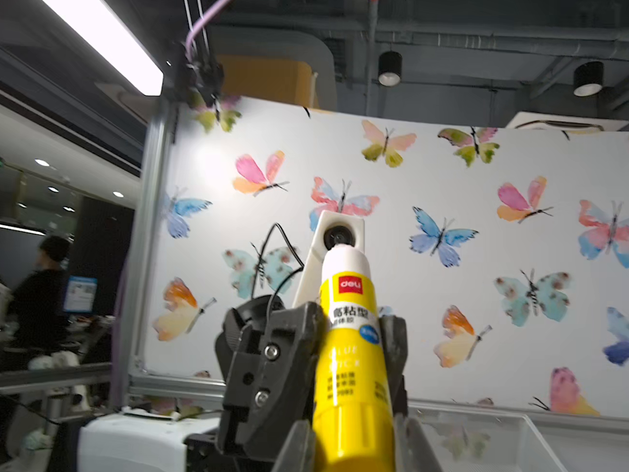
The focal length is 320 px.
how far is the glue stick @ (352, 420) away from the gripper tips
12 mm
